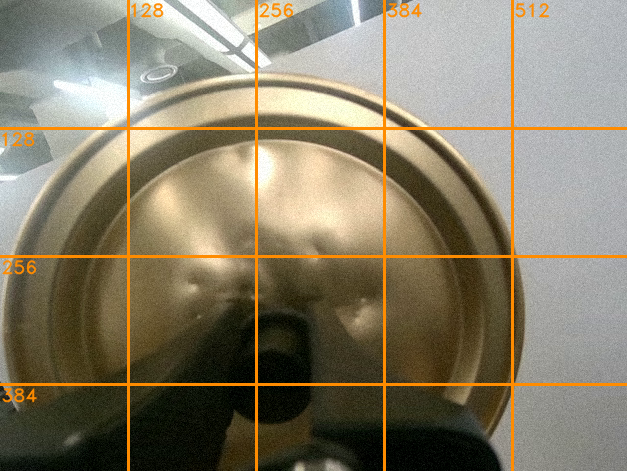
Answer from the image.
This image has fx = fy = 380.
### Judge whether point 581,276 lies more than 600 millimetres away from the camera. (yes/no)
no

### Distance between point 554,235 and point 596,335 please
About 86 millimetres, straight-line.

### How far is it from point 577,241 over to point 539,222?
Around 34 millimetres.

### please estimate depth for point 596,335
The depth is 302 millimetres.

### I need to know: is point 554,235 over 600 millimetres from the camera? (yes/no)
no

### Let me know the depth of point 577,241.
Close to 304 millimetres.

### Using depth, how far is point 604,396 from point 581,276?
It comes to 96 millimetres.

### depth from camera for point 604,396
Close to 299 millimetres.

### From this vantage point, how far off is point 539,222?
It's 306 millimetres away.

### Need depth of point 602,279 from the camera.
The camera is 301 millimetres from point 602,279.

